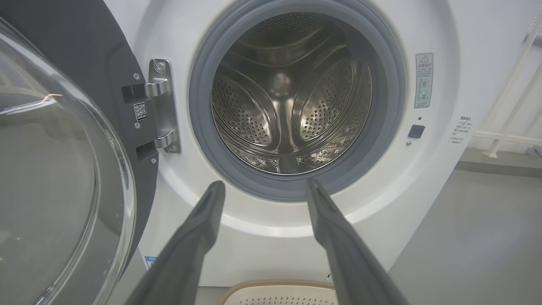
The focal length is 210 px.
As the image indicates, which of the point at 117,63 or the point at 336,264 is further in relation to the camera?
the point at 117,63

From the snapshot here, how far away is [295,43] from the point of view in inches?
21.19

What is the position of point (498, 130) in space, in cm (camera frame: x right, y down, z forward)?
(141.5, -20.9, 123.2)

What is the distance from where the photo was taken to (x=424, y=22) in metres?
0.262

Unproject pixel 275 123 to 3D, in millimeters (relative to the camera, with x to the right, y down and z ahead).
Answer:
(13, -133, 683)

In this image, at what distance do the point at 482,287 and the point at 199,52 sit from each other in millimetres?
969

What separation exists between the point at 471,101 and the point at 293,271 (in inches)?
18.36

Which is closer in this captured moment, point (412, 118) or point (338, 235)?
point (338, 235)

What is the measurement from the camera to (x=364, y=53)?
0.300 meters

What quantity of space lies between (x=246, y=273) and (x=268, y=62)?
1.821ft

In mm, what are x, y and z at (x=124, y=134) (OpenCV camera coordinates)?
(-166, -33, 233)

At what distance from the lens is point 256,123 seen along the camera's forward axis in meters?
0.678

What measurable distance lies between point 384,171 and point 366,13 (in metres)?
0.257

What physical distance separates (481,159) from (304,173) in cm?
150.4

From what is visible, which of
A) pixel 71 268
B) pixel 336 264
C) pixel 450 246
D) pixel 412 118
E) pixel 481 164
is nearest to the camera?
pixel 336 264

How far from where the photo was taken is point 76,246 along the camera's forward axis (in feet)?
0.668

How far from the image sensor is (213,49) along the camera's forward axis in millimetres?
269

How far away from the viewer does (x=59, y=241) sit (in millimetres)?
191

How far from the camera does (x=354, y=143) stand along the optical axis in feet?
1.282

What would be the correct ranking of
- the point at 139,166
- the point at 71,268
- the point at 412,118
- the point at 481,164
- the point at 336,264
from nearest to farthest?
the point at 336,264 < the point at 71,268 < the point at 139,166 < the point at 412,118 < the point at 481,164

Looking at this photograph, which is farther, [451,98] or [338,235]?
[451,98]

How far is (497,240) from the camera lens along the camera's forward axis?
782 mm

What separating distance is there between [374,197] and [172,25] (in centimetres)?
43.1
